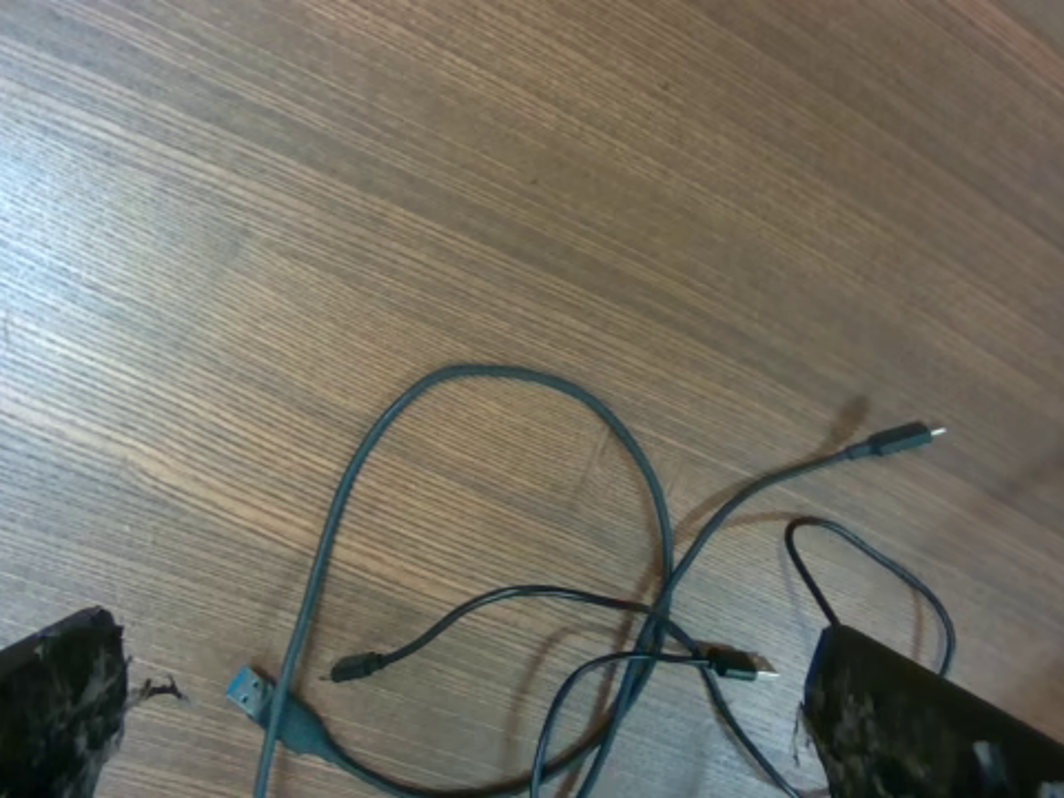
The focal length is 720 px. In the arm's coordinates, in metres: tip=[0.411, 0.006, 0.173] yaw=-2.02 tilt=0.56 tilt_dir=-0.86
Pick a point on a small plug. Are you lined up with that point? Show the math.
Small plug: pixel (909, 435)
Spot straight below the gripper: (355, 514)
Offset right in the picture: about 0.259 m
Offset up in the picture: about 0.032 m
Picture right, in the arm's axes = (cos(yaw), sin(yaw)) = (cos(-2.02), sin(-2.02)) = (-0.434, -0.901)
Picture up, in the arm's axes = (-sin(yaw), cos(yaw)) = (0.901, -0.434)
Move = offset right * picture right + offset up * picture up = 0.259 * (-0.434, -0.901) + 0.032 * (0.901, -0.434) = (-0.084, -0.247) m
Goal = tip + move = (0.411, 0.006) + (-0.084, -0.247) = (0.327, -0.241) m
Distance to move = sqrt((-0.084)^2 + (-0.247)^2) = 0.261 m
Lined up (within 0.02 m)? 0.261 >= 0.02, so no
